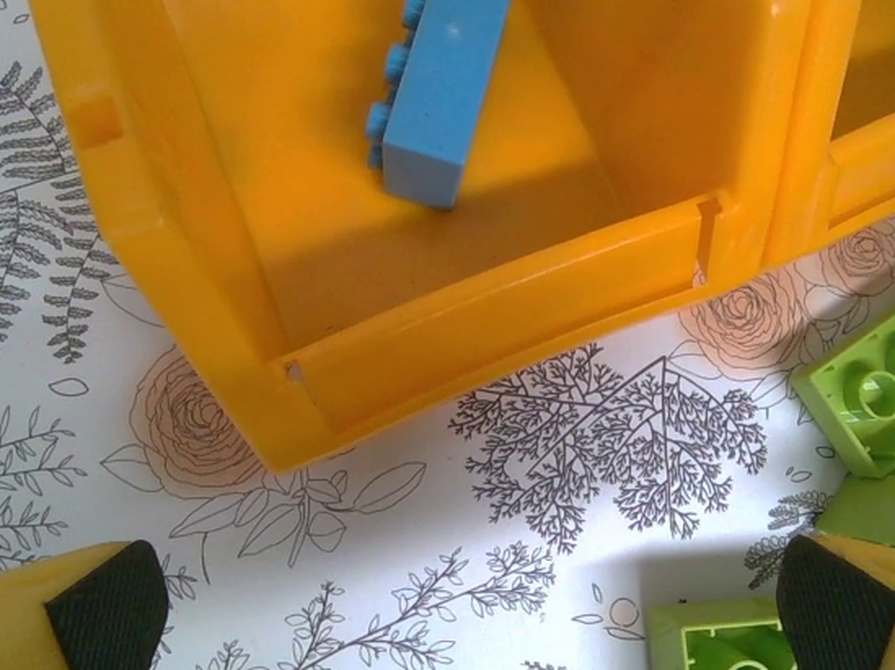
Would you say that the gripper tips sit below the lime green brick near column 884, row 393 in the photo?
Yes.
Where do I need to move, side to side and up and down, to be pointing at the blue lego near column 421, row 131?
Move 1.0 cm to the left and 5.1 cm up to align with the blue lego.
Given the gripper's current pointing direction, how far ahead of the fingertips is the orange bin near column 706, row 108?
Approximately 6.9 cm.
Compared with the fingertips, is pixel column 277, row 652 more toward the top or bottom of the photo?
Pixel column 277, row 652 is closer to the bottom edge than the fingertips.
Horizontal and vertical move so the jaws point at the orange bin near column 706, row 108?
You'd go 4.9 cm to the right and 5.7 cm up.
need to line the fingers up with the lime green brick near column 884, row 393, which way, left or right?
Right for the lime green brick near column 884, row 393.
